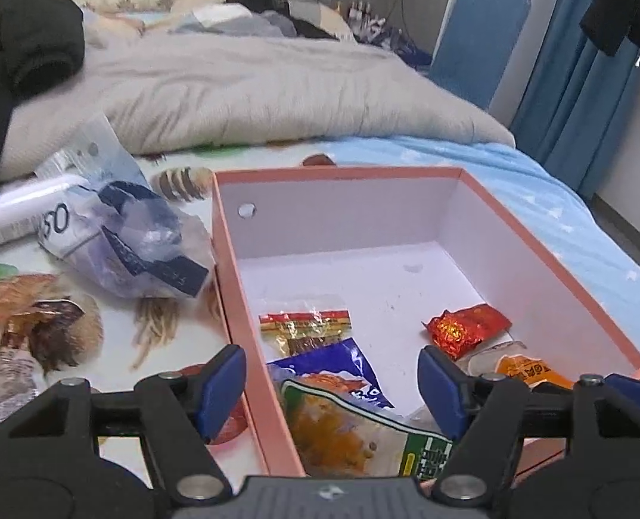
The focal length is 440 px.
Input: Along the viewing direction, how far away is the red foil packet at <465, 327>? Round it.
Output: Around 0.44m.
Input: How far off is the grey duvet at <245, 92> from whoever took this picture? Round it.
Output: Somewhere near 0.72m.
Input: So how far away from us is the white tube at <0, 223> in this picture? Round it.
Output: Around 0.42m.
Input: Estimate depth: point <255, 52>. Round it.
Output: I'd say 0.93m.
Input: what's the gap in depth from point <238, 313> to the pink cardboard box at <555, 265>
Round it.
Output: The pink cardboard box at <555, 265> is farther by 0.07m.
Input: The green-and-yellow bag at <358, 431> is how far from the camera? Round it.
Output: That's 0.25m.
Input: What's the range from the camera to the blue-and-white packet at <334, 372>? Round it.
Output: Its depth is about 0.39m.
